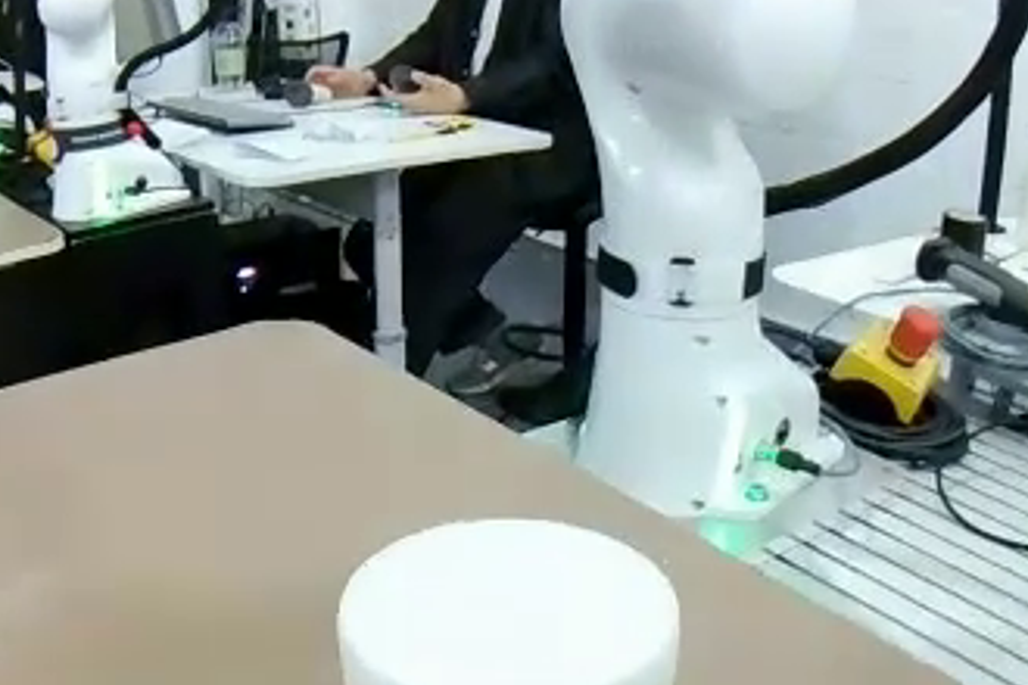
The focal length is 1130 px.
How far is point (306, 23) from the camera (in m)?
4.57
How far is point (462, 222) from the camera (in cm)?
226.0
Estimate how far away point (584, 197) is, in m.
2.47
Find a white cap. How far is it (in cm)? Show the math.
Location: (509, 649)
Edge pixels: (341, 649), (677, 649)
Size in the image = 677 - 341 = 336 px
Real size: about 4.8 cm
Depth = focal length * real size / size in the image = 1130 * 4.8 / 336 = 16.1 cm
